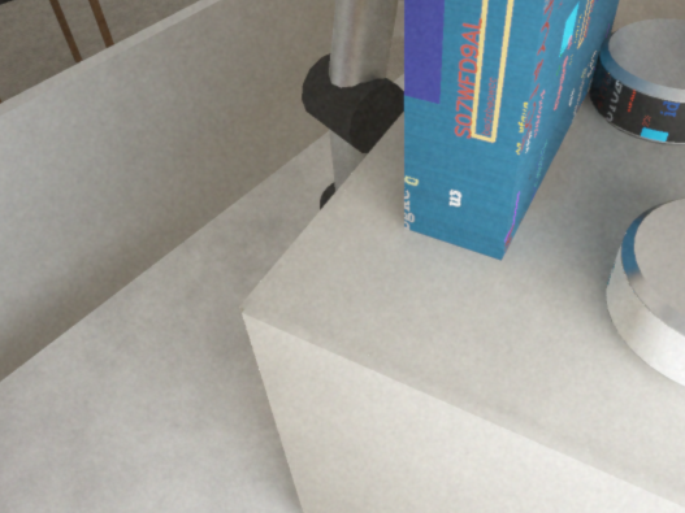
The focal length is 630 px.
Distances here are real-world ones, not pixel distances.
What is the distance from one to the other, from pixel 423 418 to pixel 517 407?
42mm

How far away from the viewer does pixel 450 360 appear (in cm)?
26.1

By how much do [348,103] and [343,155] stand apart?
68mm

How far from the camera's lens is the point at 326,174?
30.08 inches

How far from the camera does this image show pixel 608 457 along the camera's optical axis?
227mm

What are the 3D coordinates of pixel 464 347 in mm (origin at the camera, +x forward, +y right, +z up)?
(265, 51, -38)

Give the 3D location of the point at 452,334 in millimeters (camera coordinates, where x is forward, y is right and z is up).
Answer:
(269, 47, -33)

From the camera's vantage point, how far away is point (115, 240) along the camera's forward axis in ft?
2.63

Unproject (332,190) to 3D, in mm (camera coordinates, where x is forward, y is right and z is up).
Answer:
(691, -11, 72)

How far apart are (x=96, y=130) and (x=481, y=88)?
580 mm

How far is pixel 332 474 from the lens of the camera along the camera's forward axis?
1.217 feet

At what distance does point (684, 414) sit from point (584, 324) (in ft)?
0.17

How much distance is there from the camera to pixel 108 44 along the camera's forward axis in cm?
203.3

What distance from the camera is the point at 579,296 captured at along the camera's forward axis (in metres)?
0.28

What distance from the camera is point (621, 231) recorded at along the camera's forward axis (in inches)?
11.92

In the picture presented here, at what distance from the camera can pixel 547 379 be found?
25.1 cm
